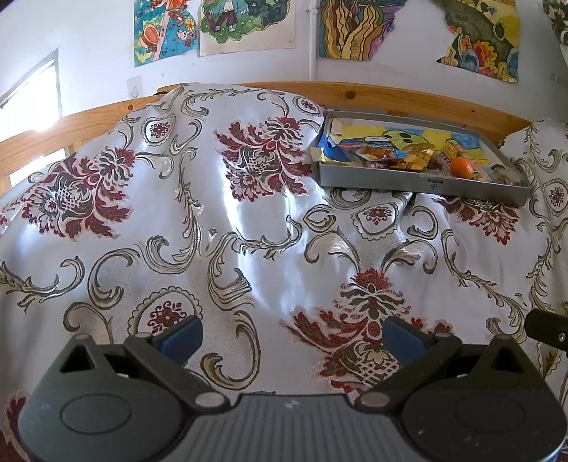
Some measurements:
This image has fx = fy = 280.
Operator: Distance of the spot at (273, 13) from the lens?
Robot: 0.539 metres
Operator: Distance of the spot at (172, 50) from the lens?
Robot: 0.631 metres
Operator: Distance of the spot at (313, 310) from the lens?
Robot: 0.257 metres
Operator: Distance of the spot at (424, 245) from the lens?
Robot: 0.295 metres
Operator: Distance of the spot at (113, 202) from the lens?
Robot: 0.295 metres
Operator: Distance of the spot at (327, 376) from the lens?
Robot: 0.173 metres
